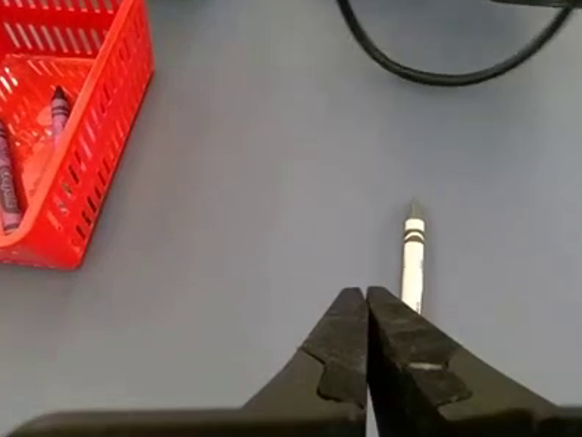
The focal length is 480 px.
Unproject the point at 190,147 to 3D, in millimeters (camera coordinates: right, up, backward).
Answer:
(-51, 36, -247)

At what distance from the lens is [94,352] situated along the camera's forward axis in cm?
20.0

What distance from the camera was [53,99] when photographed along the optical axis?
0.832ft

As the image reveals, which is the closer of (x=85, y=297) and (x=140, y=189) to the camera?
(x=85, y=297)

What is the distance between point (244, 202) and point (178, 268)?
0.143 feet

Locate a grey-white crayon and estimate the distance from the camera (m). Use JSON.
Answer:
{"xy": [413, 255], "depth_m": 0.202}

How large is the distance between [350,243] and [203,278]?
0.067 m

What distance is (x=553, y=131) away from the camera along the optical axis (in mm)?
237

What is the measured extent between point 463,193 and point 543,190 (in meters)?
0.038

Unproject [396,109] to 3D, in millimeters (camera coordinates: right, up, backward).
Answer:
(55, 57, -250)

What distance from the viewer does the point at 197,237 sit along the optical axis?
0.222m

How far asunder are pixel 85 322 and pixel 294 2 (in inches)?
8.56

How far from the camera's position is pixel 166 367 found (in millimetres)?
194

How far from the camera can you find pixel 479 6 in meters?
0.285

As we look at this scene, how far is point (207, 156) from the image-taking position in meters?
0.244

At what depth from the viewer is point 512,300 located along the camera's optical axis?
19.7cm

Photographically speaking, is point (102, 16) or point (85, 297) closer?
point (85, 297)

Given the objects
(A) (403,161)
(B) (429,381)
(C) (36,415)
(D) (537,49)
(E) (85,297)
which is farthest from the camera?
(D) (537,49)
